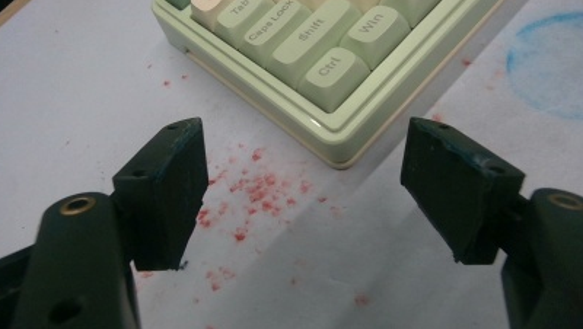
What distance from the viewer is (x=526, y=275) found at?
71 mm

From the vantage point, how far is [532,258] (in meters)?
0.068

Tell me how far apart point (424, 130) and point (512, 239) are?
0.042 meters

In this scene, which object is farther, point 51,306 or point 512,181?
point 512,181

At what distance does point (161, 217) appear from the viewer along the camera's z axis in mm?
78

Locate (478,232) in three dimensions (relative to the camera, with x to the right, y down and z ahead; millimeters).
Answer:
(49, 18, 82)

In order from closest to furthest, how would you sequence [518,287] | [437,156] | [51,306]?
1. [51,306]
2. [518,287]
3. [437,156]

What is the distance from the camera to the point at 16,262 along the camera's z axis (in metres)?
0.063

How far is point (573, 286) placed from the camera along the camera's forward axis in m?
0.054

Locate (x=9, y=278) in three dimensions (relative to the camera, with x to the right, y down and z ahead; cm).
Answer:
(-5.6, 2.3, 6.2)

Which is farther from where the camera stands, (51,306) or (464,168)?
(464,168)

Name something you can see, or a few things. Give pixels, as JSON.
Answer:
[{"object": "Ctrl key", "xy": [335, 74]}]

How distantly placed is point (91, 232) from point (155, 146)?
0.103 ft

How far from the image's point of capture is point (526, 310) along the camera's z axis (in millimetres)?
68

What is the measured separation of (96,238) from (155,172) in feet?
0.064

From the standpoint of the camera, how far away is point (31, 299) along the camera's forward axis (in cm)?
5.1

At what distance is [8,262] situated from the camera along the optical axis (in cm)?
6.3

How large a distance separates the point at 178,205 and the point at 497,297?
13.5 centimetres
